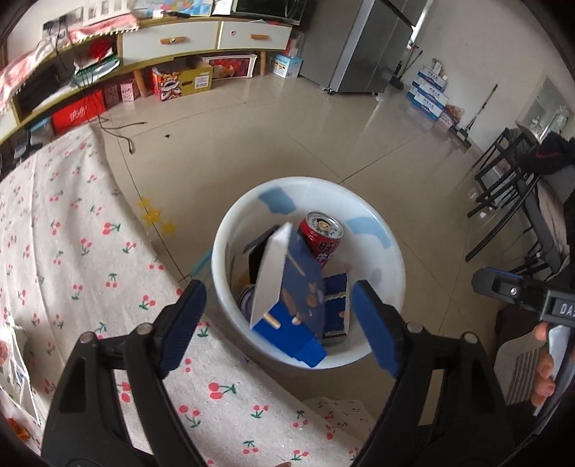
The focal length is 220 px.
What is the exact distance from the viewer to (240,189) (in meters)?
0.607

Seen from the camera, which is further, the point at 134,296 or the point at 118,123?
the point at 118,123

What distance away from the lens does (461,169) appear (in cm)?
130.8

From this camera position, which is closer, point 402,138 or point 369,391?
point 369,391

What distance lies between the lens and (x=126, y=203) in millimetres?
167

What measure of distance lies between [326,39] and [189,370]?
1.545m

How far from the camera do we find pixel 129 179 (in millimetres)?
536

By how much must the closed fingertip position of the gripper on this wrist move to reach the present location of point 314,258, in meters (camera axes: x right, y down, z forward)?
(0.038, -0.001, 0.099)

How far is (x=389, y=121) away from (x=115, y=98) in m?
1.649

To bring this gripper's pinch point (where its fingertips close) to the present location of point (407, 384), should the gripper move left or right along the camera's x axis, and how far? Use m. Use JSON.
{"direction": "right", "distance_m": 0.037}

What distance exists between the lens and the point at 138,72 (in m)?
0.668

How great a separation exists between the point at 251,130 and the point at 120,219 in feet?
2.381

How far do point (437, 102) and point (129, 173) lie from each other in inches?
115.44

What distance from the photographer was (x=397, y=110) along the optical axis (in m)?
1.537

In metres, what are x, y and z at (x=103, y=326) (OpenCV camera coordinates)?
(-0.118, 0.068, 0.103)

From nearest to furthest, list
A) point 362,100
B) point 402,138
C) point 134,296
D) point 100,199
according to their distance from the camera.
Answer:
1. point 134,296
2. point 100,199
3. point 402,138
4. point 362,100

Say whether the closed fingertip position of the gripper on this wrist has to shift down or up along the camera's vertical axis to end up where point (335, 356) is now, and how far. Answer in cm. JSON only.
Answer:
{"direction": "down", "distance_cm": 6.4}

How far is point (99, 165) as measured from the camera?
177 mm

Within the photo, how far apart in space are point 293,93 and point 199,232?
1.004 metres

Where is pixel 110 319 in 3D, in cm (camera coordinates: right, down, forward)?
(-11.4, 6.4, 10.8)

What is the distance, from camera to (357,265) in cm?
26.6

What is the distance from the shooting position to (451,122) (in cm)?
194.3

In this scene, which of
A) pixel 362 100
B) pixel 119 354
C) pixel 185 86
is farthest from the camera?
pixel 362 100

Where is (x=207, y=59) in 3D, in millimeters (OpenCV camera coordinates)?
(-365, -864, 867)

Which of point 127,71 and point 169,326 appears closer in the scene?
point 169,326

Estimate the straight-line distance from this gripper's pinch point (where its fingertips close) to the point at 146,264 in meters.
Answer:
0.097

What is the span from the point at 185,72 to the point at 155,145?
441 mm
